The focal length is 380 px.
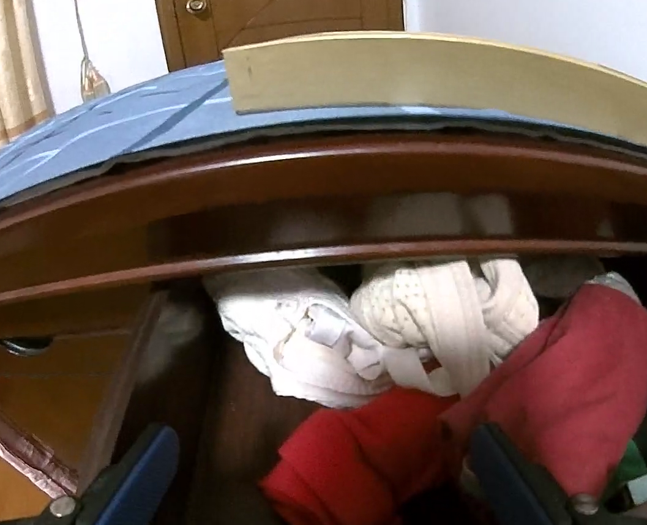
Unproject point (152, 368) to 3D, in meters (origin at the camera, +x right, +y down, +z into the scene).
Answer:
(-0.076, 0.045, 0.148)

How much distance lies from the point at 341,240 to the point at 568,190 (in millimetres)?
96

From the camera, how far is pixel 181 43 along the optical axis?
1069 mm

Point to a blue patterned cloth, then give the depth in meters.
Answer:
(87,148), 0.159 meters

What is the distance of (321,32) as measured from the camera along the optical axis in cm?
121.8

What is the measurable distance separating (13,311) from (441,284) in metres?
0.28

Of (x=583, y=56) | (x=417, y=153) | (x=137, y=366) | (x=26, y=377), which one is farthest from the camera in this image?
(x=583, y=56)

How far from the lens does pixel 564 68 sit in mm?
121

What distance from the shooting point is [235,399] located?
0.596 ft

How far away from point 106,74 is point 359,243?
1.33 metres

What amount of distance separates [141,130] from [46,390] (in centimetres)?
28.5

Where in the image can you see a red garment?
[351, 480]

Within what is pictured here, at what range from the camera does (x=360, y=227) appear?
147 millimetres

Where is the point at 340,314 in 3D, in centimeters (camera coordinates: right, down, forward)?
(0.7, 2.3, 16.5)

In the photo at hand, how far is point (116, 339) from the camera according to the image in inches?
8.90

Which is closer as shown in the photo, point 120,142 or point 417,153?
point 417,153

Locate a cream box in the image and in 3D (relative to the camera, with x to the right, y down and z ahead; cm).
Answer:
(455, 76), at (5.4, -8.0, 13.7)

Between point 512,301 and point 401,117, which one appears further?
point 512,301

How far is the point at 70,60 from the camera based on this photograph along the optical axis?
0.93m

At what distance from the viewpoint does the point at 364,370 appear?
0.517 feet
